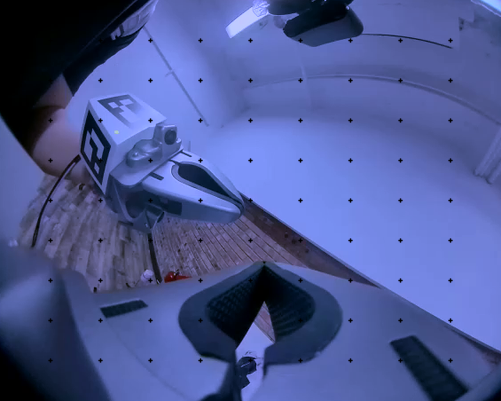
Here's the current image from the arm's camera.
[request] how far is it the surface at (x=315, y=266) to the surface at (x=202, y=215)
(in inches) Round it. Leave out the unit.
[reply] 35
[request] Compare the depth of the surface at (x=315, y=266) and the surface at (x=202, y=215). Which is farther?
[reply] surface at (x=315, y=266)
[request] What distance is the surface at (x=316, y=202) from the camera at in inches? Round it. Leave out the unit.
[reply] 34
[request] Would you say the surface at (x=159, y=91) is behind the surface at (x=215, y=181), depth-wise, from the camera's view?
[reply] Yes.
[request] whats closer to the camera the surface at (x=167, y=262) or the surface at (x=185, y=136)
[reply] surface at (x=167, y=262)
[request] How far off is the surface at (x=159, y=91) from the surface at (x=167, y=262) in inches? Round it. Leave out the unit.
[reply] 102
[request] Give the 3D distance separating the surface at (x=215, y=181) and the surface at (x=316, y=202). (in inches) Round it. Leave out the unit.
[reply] 34
